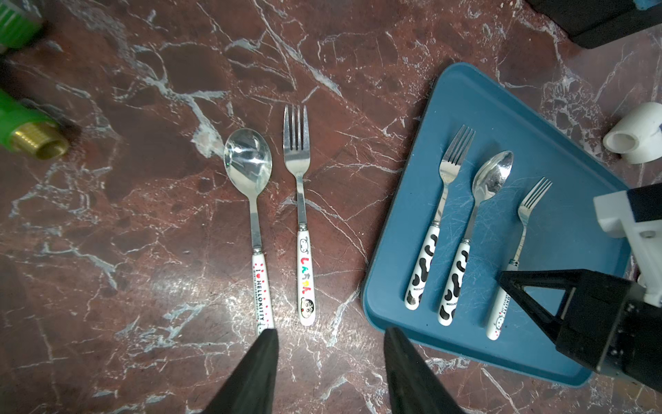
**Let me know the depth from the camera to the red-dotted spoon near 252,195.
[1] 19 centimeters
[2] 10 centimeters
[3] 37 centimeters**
1

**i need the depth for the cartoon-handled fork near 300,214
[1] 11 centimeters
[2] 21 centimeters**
2

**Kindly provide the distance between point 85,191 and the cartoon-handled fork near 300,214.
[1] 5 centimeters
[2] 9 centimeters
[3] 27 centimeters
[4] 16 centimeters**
4

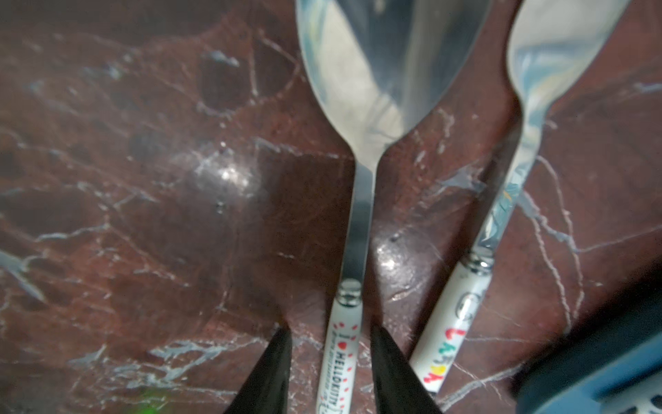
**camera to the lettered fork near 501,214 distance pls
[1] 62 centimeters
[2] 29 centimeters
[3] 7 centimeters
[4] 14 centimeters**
3

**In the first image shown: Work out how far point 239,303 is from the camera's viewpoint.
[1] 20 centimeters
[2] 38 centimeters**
1

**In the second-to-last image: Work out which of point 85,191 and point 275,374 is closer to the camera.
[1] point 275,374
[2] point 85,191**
1

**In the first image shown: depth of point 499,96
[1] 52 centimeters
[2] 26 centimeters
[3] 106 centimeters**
2

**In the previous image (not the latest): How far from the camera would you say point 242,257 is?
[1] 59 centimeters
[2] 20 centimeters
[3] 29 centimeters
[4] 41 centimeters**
2

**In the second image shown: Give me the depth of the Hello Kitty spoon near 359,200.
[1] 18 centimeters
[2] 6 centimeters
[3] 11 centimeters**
2

